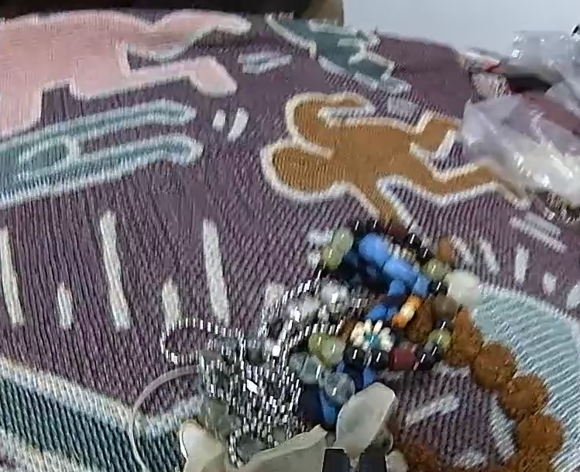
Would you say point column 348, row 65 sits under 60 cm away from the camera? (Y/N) Y
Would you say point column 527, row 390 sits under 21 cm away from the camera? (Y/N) Y
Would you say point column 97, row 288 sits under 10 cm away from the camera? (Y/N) N
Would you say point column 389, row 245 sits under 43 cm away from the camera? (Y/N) Y
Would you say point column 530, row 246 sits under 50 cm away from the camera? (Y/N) Y
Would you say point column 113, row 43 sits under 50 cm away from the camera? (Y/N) Y
